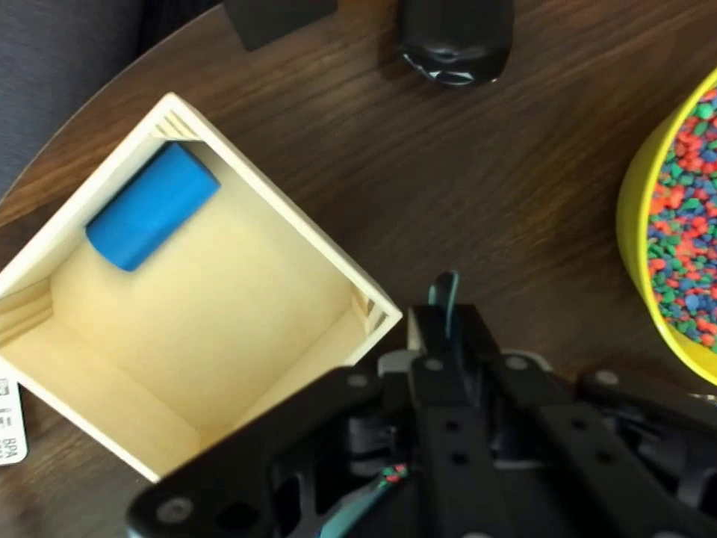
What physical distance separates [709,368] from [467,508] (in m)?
0.260

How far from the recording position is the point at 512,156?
30.3cm

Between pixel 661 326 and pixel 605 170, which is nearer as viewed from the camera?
pixel 661 326

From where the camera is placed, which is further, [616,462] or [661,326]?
[661,326]

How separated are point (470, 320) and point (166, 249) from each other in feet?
0.644

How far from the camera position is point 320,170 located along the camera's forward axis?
0.293 m

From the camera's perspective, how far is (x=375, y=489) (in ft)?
0.399

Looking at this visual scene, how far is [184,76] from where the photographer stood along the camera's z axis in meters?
0.274

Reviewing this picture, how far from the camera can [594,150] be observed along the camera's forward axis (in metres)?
0.308

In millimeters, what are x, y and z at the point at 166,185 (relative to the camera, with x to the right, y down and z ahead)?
(-95, -41, 270)

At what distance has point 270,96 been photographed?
0.281 m

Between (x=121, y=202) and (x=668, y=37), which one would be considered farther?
(x=668, y=37)

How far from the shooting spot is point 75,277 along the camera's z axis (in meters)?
0.294

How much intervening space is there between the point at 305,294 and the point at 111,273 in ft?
0.347

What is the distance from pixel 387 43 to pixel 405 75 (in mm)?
18

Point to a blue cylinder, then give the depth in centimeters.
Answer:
[153,205], 27.1 centimeters

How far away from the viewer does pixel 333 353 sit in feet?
0.911

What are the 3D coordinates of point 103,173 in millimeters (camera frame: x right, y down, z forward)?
(-108, -40, 230)
